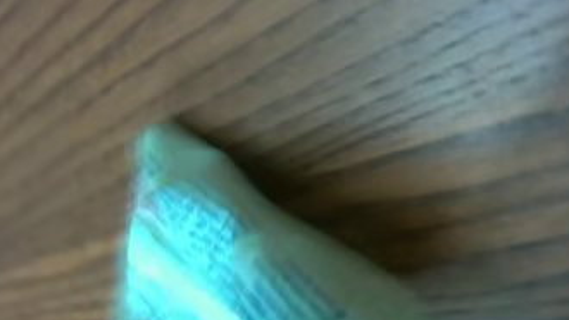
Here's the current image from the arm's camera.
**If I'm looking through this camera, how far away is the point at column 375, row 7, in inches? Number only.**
5.1

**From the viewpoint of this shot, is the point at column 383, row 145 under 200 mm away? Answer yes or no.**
yes

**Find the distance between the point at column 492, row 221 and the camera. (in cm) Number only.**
12.6

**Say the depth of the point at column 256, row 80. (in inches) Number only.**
5.8

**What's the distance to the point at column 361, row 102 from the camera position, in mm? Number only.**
135

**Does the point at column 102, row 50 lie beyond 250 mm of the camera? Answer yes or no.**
no

